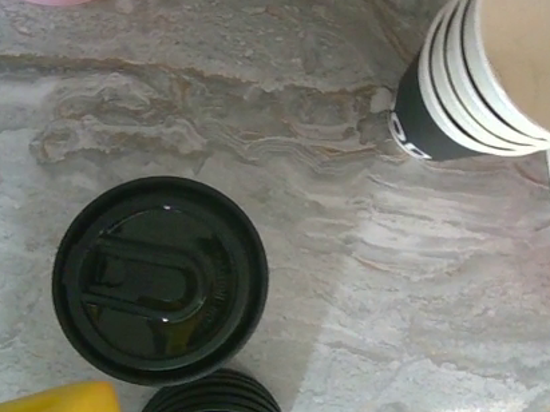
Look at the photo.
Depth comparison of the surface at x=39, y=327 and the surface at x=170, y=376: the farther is the surface at x=39, y=327.
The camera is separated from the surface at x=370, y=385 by 343 mm.
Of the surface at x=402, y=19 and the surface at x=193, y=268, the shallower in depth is the surface at x=193, y=268.
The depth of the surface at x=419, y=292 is 349 mm.
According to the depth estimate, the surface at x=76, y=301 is 215 mm from the camera.
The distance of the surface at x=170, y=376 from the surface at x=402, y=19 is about 278 mm.
